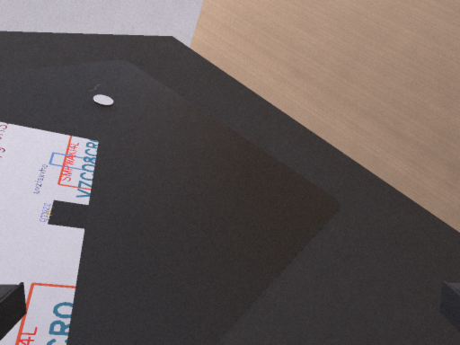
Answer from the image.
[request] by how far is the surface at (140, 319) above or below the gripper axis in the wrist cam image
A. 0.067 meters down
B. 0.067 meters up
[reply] A.
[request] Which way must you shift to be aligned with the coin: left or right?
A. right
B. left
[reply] B.
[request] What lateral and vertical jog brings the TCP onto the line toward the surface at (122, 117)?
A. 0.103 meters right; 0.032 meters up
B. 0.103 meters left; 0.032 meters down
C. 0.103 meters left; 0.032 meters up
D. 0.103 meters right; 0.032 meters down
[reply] C.
